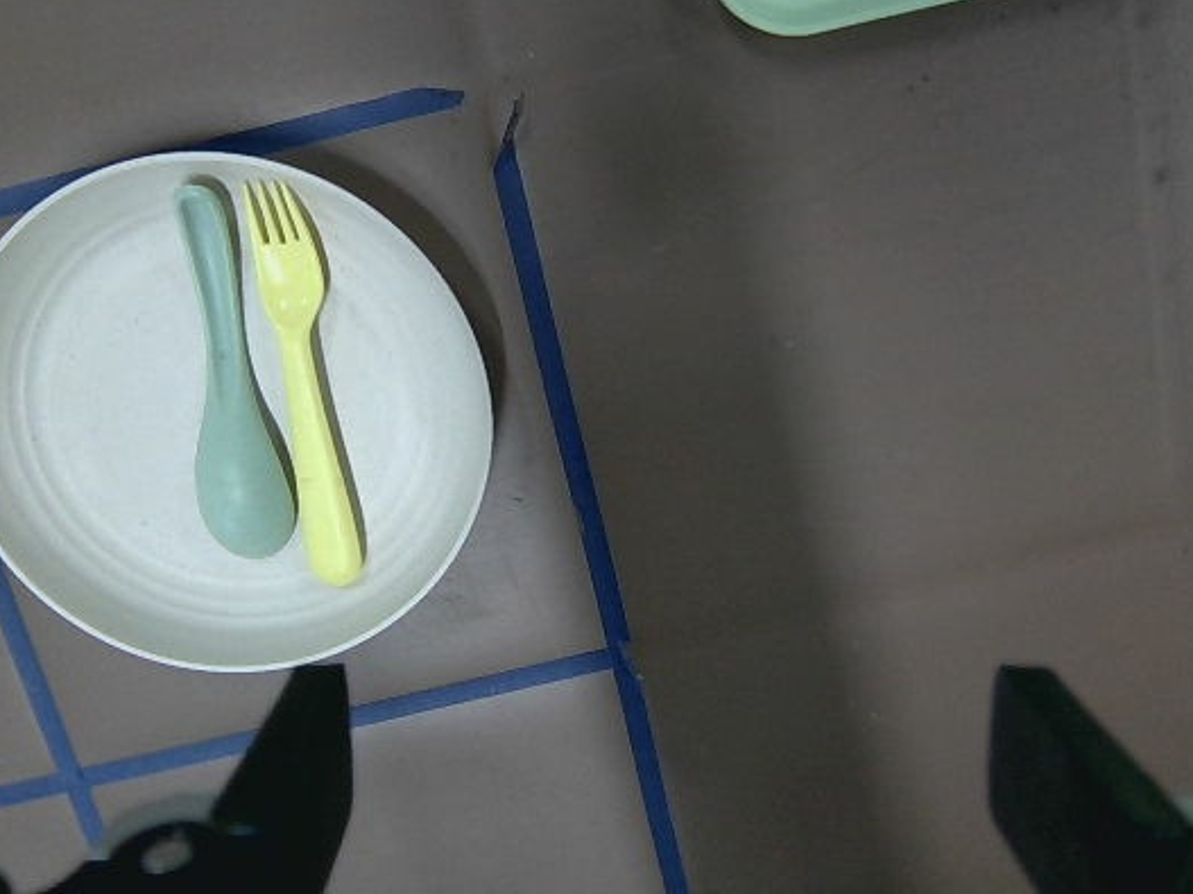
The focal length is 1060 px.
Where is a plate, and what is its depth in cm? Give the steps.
Position in the image: (73, 363)
Endpoints: (22, 217), (411, 606)
Size in pixels = sqrt((411 - 22)^2 + (606 - 217)^2) = 550 px
True size: about 20.2 cm
Depth = focal length * true size / size in pixels = 1060 * 20.2 / 550 = 38.9 cm
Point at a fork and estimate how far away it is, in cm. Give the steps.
Position in the image: (286, 238)
Endpoints: (275, 182), (344, 584)
Size in pixels = sqrt((344 - 275)^2 + (584 - 182)^2) = 408 px
True size: about 16.0 cm
Depth = focal length * true size / size in pixels = 1060 * 16.0 / 408 = 41.6 cm
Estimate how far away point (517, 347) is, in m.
0.417
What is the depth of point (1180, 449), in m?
0.435
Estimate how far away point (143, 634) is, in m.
0.433
